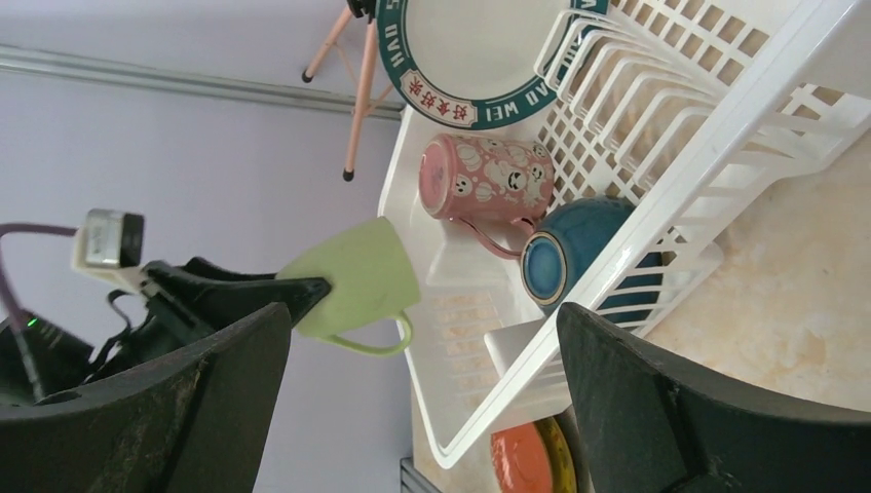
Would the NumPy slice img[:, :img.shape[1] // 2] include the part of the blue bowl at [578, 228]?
no
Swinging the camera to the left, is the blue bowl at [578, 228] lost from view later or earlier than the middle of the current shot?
earlier
